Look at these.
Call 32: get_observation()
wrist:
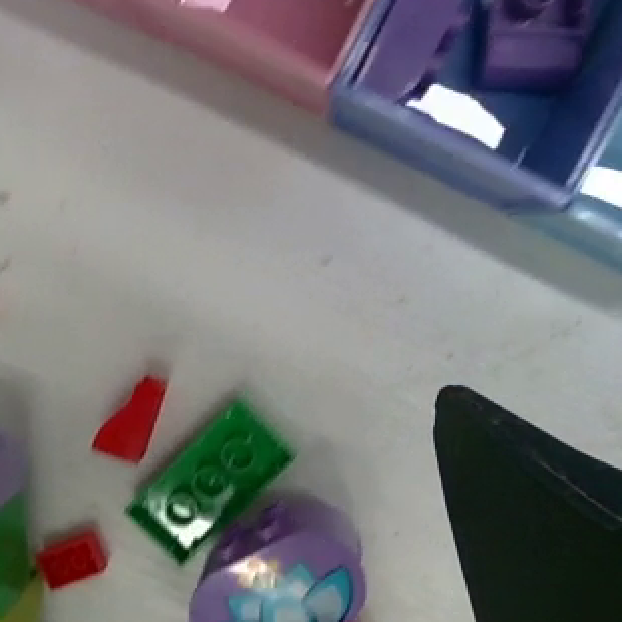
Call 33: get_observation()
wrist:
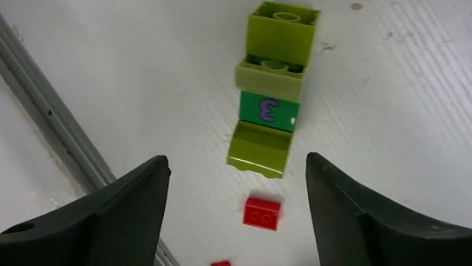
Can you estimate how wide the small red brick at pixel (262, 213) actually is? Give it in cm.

2.4 centimetres

